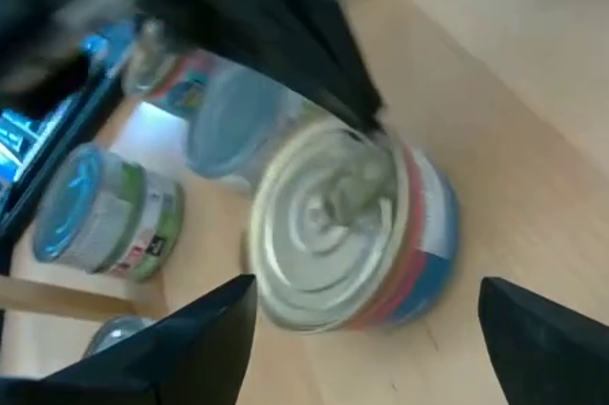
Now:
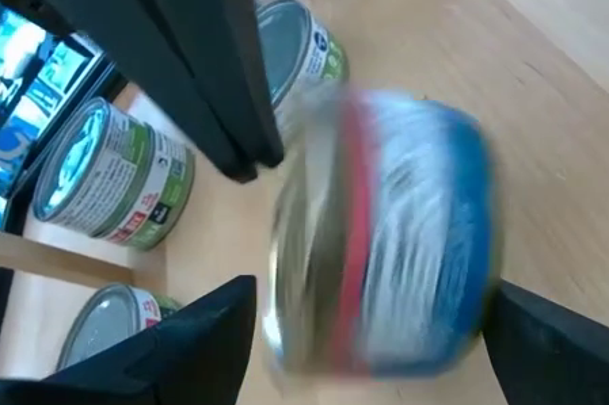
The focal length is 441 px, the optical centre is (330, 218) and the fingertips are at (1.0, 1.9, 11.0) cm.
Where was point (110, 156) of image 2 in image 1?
[106, 197]
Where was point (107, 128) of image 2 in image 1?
[102, 171]
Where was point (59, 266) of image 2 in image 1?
[54, 302]
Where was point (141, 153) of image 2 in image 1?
[135, 192]
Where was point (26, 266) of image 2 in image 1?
[19, 304]
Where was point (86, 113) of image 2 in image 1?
[76, 157]
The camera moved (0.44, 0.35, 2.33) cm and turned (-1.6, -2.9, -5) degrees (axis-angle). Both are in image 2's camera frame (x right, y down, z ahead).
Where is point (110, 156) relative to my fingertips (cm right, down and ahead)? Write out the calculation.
Match in image 1: (106, 197)
Lens distortion: small
Corrected for the turn = (106, 197) rotated by (1.6, 2.9, 5) degrees = (136, 167)
Shift in x = 136 - 110 = 26 px
Pixels from centre = 136 - 330 = -194 px
Depth = (focal length * move right - pixels from centre * move ahead) / shift = (441 * 0.44 - (-194) * 2.33) / 26 = (194.04 - (-452.02)) / 26 = 646.06 / 26 = 24.8 cm
Right of the camera = (x - centre x) * depth / focal length = (110 - 330) * 24.8 / 441 = -12.4 cm
Down from the camera = (y - centre y) * depth / focal length = (156 - 218) * 24.8 / 441 = -3.5 cm
From the fingertips = (right, down, depth) - fingertips = (-12.4, -3.5, 24.8) - (1.0, 1.9, 11.0) = (-13.4, -5.4, 13.8) cm
Between the fingers? no
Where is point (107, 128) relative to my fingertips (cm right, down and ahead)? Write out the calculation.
Match in image 1: (102, 171)
Lens distortion: small
Corrected for the turn = (102, 171) rotated by (1.6, 2.9, 5) degrees = (134, 141)
Shift in x = 134 - 107 = 27 px
Pixels from centre = 134 - 330 = -196 px
Depth = (focal length * move right - pixels from centre * move ahead) / shift = (441 * 0.44 - (-196) * 2.33) / 27 = (194.04 - (-456.68)) / 27 = 650.72 / 27 = 24.1 cm
Right of the camera = (x - centre x) * depth / focal length = (107 - 330) * 24.1 / 441 = -12.2 cm
Down from the camera = (y - centre y) * depth / focal length = (128 - 218) * 24.1 / 441 = -4.9 cm
From the fingertips = (right, down, depth) - fingertips = (-12.2, -4.9, 24.1) - (1.0, 1.9, 11.0) = (-13.2, -6.8, 13.1) cm
Between the fingers? no
